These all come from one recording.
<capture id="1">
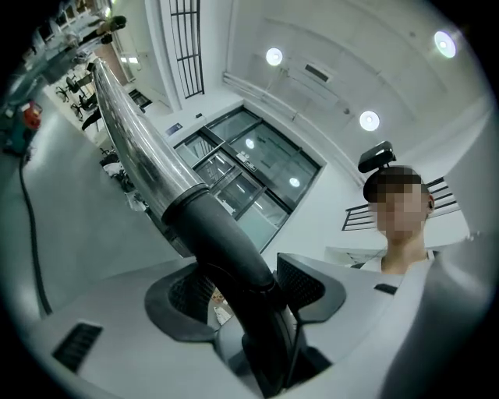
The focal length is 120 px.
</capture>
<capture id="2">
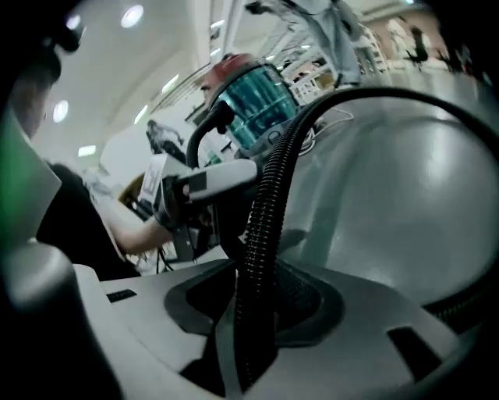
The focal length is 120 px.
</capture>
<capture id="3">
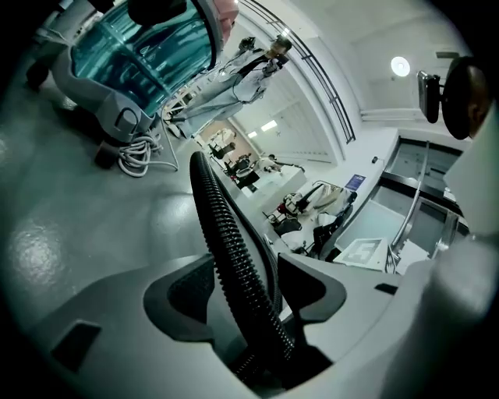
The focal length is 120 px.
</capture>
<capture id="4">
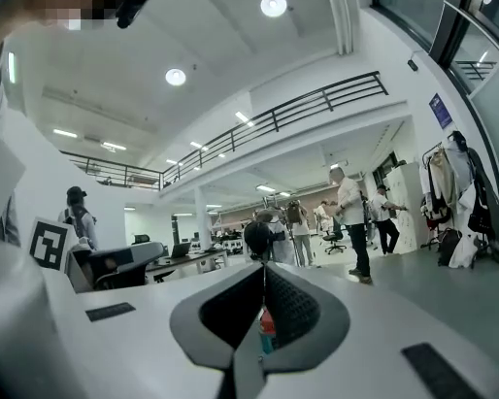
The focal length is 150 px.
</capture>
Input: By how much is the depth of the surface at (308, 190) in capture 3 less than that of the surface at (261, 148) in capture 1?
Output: 3.4 ft
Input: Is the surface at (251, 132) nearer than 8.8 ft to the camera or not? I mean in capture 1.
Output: No
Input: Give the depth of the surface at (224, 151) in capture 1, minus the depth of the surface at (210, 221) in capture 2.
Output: 9.5 ft
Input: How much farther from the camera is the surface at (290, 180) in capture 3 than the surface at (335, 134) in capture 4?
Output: 2.3 ft
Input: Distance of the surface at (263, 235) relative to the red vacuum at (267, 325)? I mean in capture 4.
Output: 2.2 ft
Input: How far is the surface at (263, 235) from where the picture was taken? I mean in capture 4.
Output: 3.3 ft
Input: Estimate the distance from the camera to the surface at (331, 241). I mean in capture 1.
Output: 8.6 ft
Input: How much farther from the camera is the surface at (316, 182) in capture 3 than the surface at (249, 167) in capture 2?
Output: 7.9 ft
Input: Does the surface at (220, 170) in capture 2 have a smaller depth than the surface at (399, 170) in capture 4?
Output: Yes
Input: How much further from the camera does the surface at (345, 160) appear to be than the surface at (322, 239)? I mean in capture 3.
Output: 3.1 ft
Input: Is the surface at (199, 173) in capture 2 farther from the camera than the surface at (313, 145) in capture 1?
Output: No
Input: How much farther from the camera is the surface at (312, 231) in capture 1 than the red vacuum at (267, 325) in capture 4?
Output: 5.9 ft
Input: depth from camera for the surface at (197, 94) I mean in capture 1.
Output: 10.1 ft
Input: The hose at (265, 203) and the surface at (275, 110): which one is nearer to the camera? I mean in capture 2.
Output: The hose at (265, 203)
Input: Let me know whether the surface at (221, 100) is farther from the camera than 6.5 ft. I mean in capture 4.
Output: Yes
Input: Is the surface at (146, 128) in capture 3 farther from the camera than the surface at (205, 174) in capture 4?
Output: No
